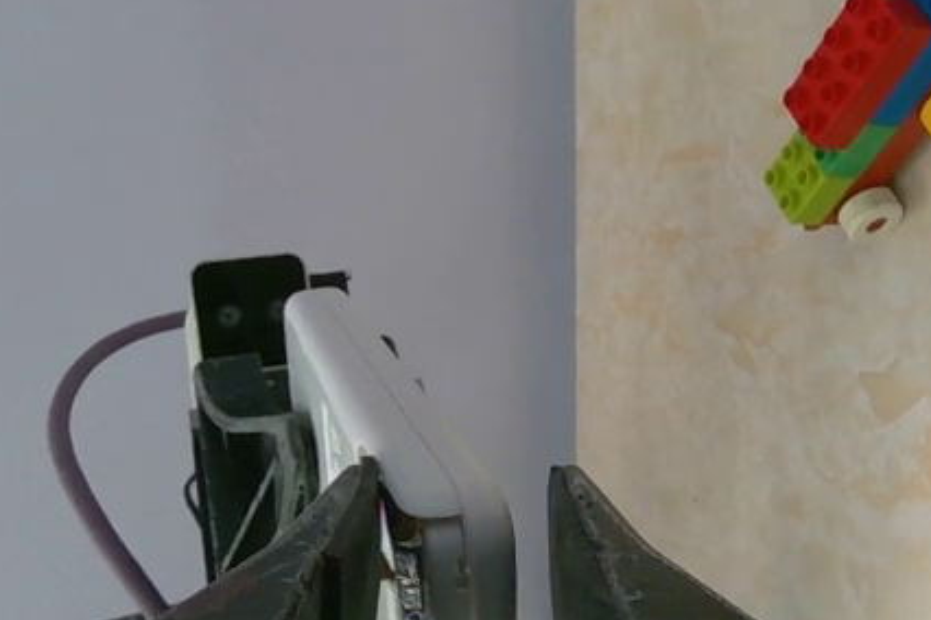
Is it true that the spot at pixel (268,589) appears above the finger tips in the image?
No.
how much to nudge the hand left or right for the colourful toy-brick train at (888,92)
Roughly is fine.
Right 17 centimetres.
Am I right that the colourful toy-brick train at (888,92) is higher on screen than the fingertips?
Yes.
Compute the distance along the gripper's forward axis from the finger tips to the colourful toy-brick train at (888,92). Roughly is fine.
About 25 centimetres.
